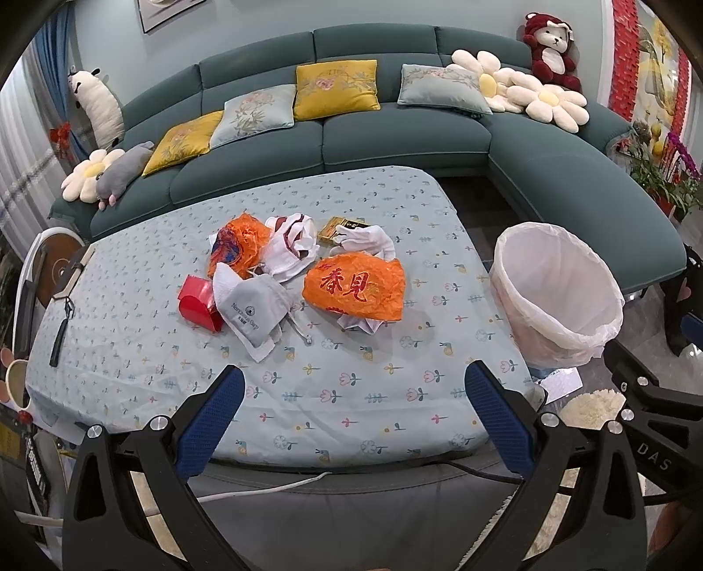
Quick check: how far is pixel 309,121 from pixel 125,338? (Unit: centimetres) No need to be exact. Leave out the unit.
110

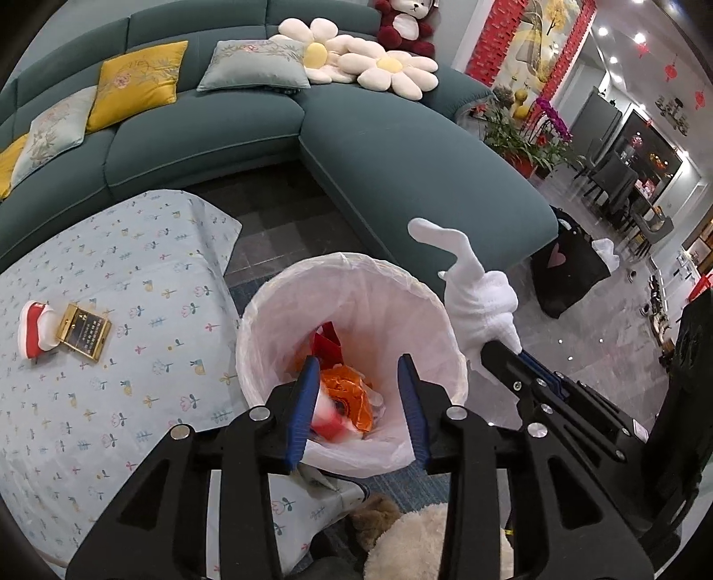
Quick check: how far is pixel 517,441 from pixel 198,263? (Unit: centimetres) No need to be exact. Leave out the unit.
36

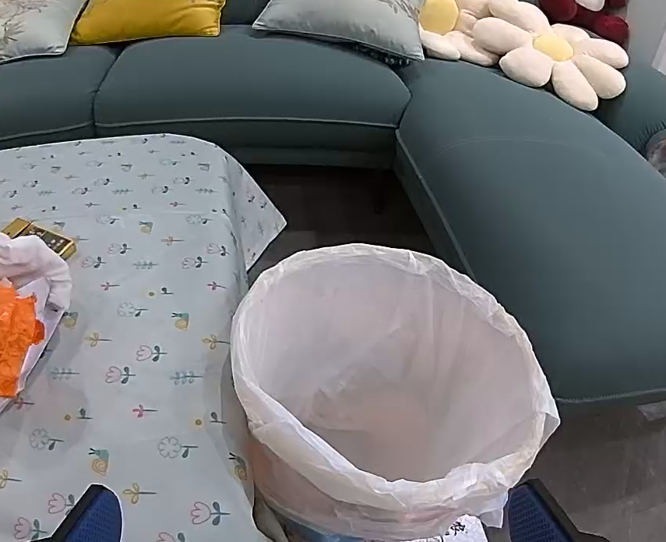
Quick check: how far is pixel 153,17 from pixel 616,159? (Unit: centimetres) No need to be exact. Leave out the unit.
115

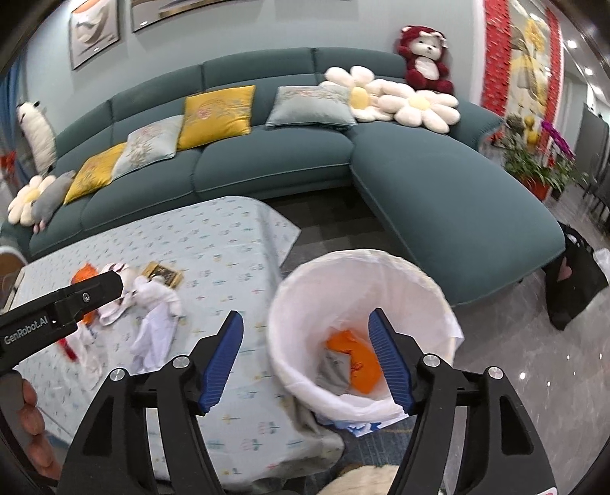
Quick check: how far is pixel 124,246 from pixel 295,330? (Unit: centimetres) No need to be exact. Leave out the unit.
46

